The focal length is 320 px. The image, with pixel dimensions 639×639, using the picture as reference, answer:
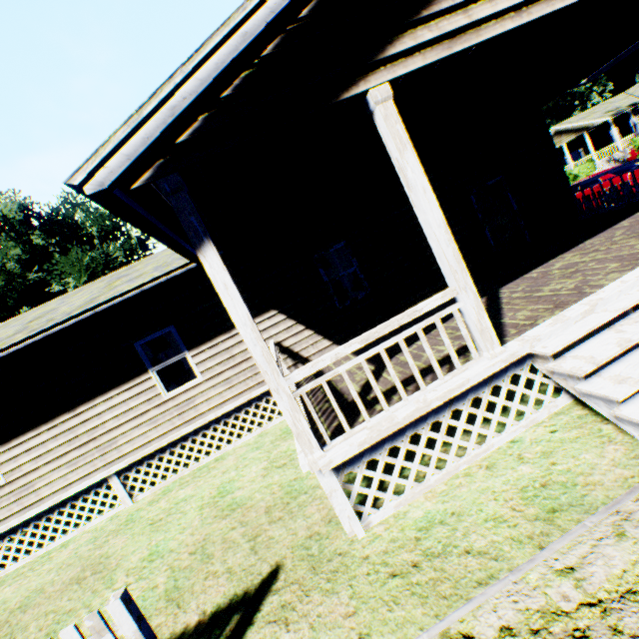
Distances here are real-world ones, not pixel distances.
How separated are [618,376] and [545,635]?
2.49 metres

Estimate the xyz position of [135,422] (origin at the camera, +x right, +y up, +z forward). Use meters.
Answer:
(-4.59, -2.57, 7.96)

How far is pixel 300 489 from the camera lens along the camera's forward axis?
17.0 ft

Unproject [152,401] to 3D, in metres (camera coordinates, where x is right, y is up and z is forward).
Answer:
(-4.19, -2.06, 8.00)

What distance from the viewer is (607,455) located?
10.6ft

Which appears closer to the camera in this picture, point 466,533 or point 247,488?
point 466,533

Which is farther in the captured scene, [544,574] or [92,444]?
[92,444]

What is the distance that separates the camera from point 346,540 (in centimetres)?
377

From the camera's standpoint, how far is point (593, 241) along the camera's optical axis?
273 inches

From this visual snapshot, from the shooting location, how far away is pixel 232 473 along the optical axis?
22.9 feet

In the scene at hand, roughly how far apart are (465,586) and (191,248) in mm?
5979

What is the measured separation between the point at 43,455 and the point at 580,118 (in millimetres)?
51178

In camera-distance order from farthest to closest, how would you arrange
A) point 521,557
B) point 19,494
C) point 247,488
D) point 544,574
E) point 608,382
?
point 19,494 → point 247,488 → point 608,382 → point 521,557 → point 544,574

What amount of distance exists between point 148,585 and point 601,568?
5591 mm

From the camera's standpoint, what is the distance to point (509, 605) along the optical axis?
2.44 meters

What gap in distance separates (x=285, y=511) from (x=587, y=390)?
4.25 m

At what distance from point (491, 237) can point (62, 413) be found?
12311mm

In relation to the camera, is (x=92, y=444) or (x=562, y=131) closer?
(x=92, y=444)

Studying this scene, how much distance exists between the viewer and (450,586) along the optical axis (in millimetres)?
2770

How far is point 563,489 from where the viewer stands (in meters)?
3.11

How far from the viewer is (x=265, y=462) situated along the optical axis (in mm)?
6711

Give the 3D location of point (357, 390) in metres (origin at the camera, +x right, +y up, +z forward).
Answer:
(0.63, -1.17, 5.22)

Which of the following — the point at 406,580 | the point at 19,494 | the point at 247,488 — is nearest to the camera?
the point at 406,580
